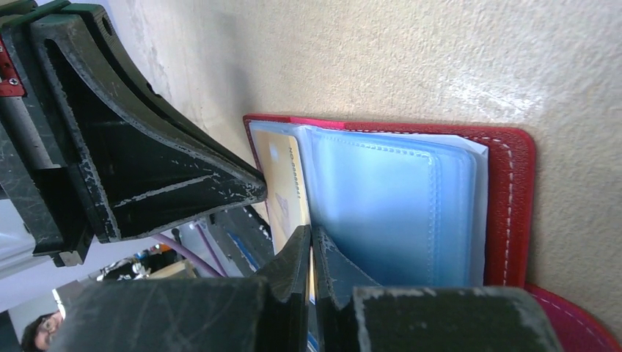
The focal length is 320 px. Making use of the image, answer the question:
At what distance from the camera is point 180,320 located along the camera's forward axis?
0.100ft

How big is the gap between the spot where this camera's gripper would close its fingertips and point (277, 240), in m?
0.059

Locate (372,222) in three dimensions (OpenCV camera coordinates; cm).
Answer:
(2.0, 1.5, 11.3)

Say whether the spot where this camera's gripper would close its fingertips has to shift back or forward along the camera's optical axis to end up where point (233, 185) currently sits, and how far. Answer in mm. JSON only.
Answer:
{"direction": "forward", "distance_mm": 30}

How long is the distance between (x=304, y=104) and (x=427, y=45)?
6.6 centimetres

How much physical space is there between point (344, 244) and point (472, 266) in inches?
2.24

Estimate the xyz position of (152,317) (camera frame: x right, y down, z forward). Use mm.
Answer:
(-16, 13, 30)

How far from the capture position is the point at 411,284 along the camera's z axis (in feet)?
0.345

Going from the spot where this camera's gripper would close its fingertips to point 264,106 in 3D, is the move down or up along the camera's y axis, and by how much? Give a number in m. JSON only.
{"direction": "up", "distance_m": 0.066}

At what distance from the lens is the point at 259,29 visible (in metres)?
0.147

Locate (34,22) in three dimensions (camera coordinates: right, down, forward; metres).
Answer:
(-0.092, -0.051, 0.102)

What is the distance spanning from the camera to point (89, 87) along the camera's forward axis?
116 mm

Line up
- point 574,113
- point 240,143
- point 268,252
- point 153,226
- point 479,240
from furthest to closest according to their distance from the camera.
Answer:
1. point 268,252
2. point 240,143
3. point 153,226
4. point 479,240
5. point 574,113

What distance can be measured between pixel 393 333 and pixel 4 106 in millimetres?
139

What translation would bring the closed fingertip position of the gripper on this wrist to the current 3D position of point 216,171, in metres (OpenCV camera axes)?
(-0.051, -0.031, 0.020)

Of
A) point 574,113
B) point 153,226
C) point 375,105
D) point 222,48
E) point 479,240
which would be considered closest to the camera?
point 574,113

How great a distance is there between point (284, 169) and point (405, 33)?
91 millimetres

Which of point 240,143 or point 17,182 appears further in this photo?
point 240,143

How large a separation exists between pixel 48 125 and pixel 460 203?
5.38 inches

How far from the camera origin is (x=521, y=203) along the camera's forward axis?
7.4cm

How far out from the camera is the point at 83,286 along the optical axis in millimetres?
1027

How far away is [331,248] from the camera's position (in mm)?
109

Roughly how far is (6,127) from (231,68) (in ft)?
0.362

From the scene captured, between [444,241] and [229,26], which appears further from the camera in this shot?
[229,26]

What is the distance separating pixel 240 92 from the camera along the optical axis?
19.2 cm

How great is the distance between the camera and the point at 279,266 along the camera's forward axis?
0.298 ft
